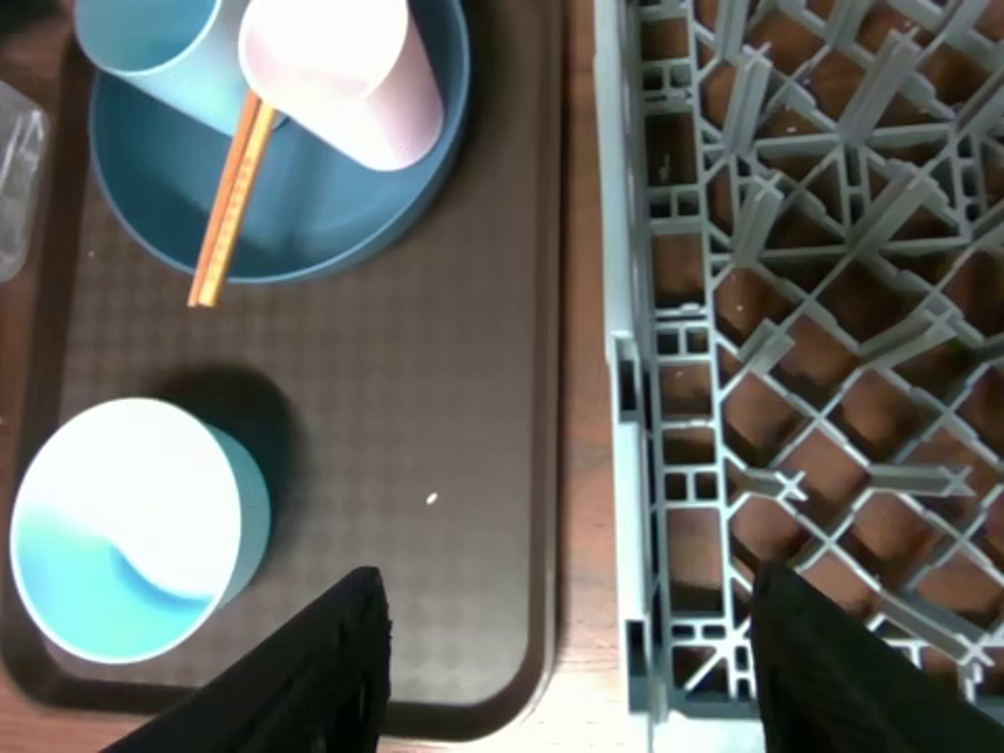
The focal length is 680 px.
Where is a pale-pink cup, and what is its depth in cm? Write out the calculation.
Pixel: (335, 63)
Endpoints: (249, 85), (436, 85)
Size in the image = 436 - 249 = 187 px
Real size ≈ 8.1 cm
Distance = focal length * real size / size in the image = 680 * 8.1 / 187 = 29.5 cm
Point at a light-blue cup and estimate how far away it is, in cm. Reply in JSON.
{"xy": [139, 513], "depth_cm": 35.7}
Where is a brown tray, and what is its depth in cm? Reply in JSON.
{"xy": [373, 369], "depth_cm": 35.3}
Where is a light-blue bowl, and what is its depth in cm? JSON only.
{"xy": [331, 210], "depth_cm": 36.7}
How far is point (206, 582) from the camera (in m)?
0.347
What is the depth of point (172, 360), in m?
0.372
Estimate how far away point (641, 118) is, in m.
0.308
